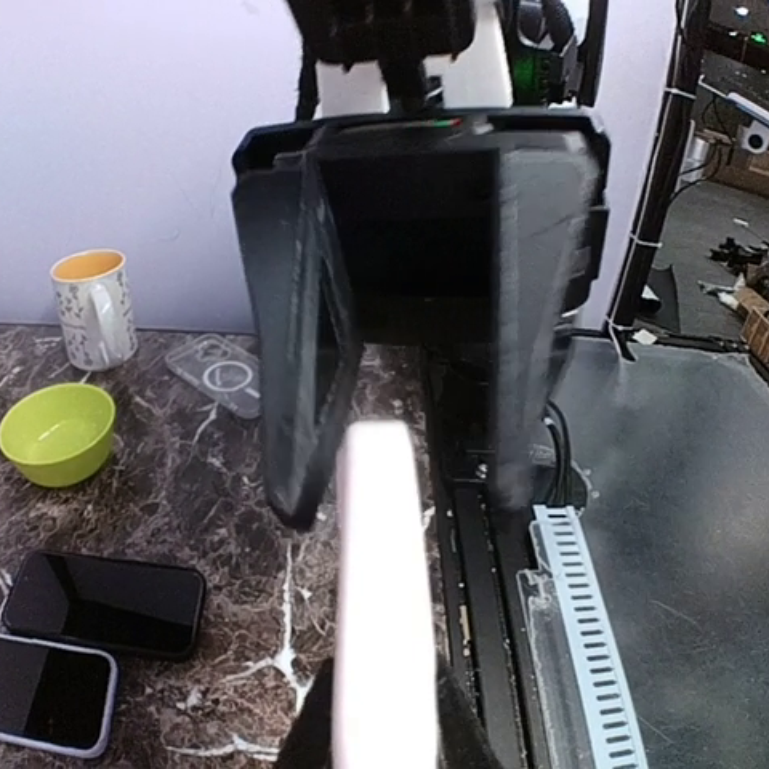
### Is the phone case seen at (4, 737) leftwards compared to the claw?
Yes.

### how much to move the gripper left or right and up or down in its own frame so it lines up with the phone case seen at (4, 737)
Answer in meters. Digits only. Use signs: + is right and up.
(-0.233, -0.210)

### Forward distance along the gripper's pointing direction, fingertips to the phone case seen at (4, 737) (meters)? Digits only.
0.067

